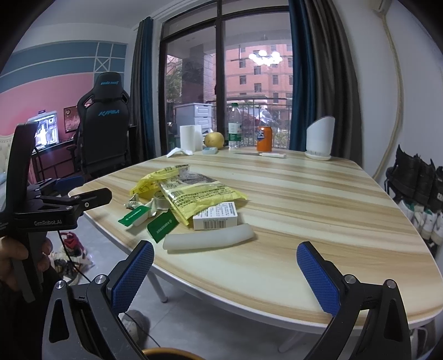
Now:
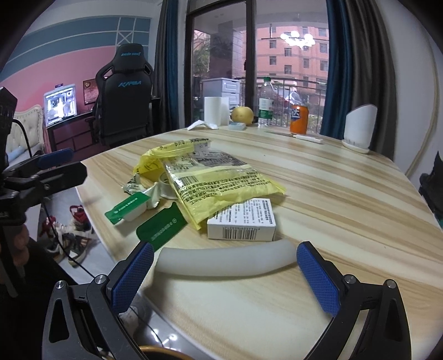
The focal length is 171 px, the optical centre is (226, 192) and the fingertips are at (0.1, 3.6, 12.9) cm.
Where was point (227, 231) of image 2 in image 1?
[206, 223]
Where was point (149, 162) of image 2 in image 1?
[142, 185]
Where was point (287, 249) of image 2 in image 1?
[246, 229]
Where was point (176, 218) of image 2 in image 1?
[171, 219]
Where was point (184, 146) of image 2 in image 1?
[172, 171]
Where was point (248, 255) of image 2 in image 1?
[221, 234]
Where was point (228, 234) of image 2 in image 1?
[207, 225]
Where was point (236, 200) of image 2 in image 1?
[210, 204]
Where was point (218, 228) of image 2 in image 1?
[200, 221]
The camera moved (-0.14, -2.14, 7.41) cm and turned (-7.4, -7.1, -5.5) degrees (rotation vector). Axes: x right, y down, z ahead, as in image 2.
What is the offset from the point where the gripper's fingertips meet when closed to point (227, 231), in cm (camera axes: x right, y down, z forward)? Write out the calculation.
In image 1: (206, 223)
Lens distortion: small
Corrected for the turn = (206, 223) rotated by (7.4, 7.1, 5.5) degrees = (226, 199)
Parallax in y = 199 - 231 = -32 px
Pixels from centre = 199 - 192 = 7 px
Depth = (focal length * move down - pixels from centre * move ahead) / parallax = (171 * (-2.14) - 7 * 7.41) / (-32) = (-365.94 - 51.87) / (-32) = -417.81 / (-32) = 13.1 cm
Right of the camera = (x - centre x) * depth / focal length = (227 - 226) * 13.1 / 171 = 0.1 cm
Down from the camera = (y - centre y) * depth / focal length = (231 - 192) * 13.1 / 171 = 3.0 cm
From the fingertips = (right, down, depth) - fingertips = (0.1, 3.0, 13.1) - (0.1, 3.6, 12.9) = (0.0, -0.6, 0.2) cm
Between the fingers? yes
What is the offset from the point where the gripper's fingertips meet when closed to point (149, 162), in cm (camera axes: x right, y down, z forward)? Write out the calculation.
In image 1: (142, 185)
Lens distortion: too large to triangulate
Estimated depth ~ 23.3 cm
Right of the camera ~ -11.4 cm
Down from the camera ~ -4.4 cm
From the fingertips = (right, down, depth) - fingertips = (-11.4, -4.4, 23.3) - (0.1, 3.6, 12.9) = (-11.5, -8.0, 10.4) cm
Between the fingers? no
